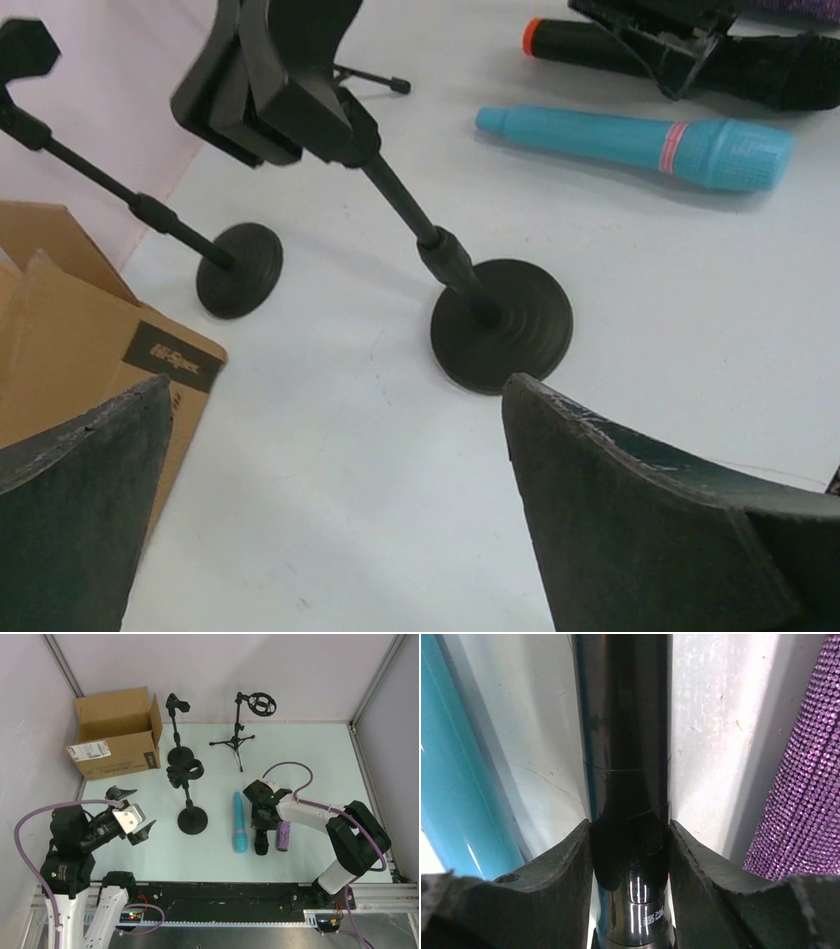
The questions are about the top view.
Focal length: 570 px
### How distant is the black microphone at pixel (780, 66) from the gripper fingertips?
41.3 cm

